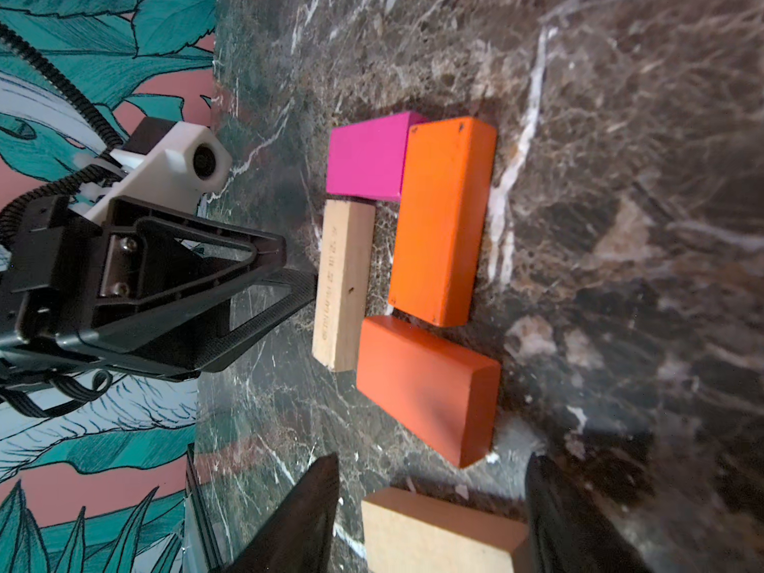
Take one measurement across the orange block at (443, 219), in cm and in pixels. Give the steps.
True span ≈ 3.0 cm
Endpoints: (399, 214), (483, 225)
Span in the image = √((483 - 399)² + (225 - 214)²) = 85 px
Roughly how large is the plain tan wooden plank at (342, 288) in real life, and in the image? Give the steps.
True span ≈ 7.3 cm
Endpoints: (335, 370), (350, 201)
Span in the image = √((350 - 335)² + (370 - 201)²) = 170 px
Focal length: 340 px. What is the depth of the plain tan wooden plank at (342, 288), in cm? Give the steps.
Distance = focal length × true span / span in the image = 340 × 7.3 / 170 = 14.6 cm
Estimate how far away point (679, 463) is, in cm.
7.5
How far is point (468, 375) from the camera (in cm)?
10.0
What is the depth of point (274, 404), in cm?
25.8
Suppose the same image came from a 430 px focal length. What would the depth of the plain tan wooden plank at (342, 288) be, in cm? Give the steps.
Distance = focal length × true span / span in the image = 430 × 7.3 / 170 = 18.5 cm
